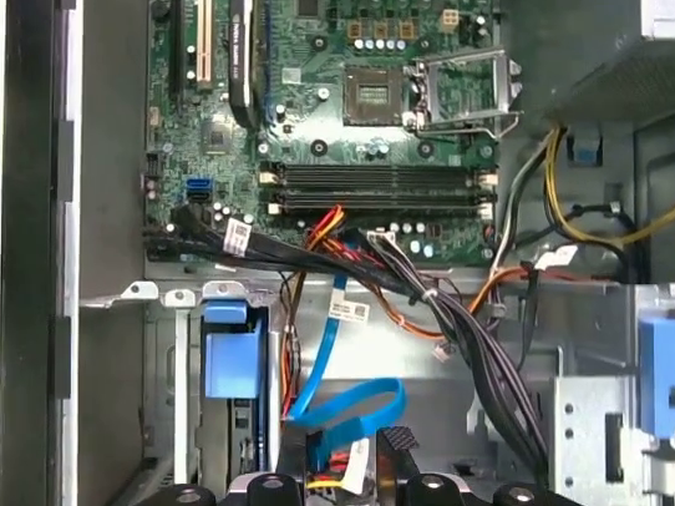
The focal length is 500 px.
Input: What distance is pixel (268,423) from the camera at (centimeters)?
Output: 21.2 cm
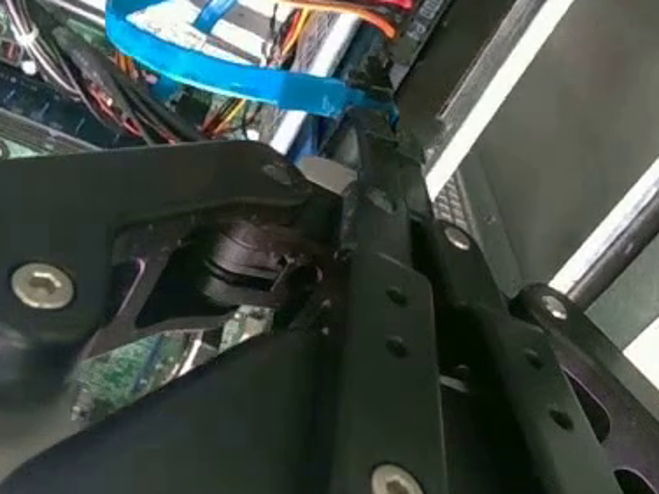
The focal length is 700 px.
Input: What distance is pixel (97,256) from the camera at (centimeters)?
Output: 7.8 cm
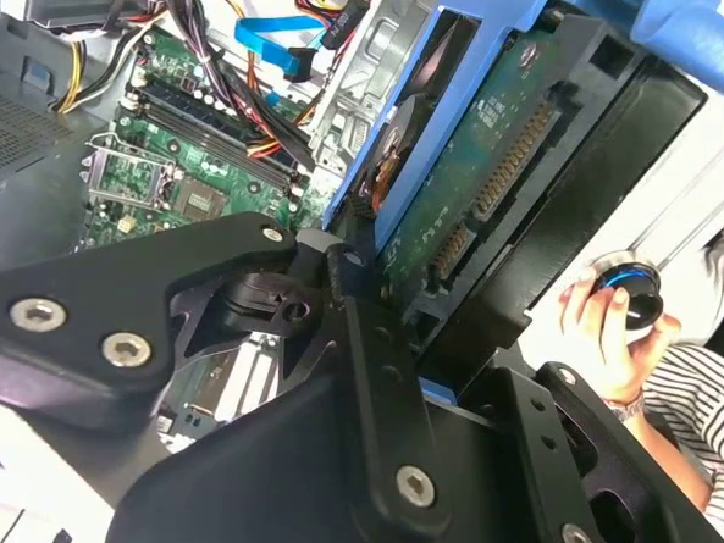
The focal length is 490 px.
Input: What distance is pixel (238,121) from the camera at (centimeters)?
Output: 39.9 cm
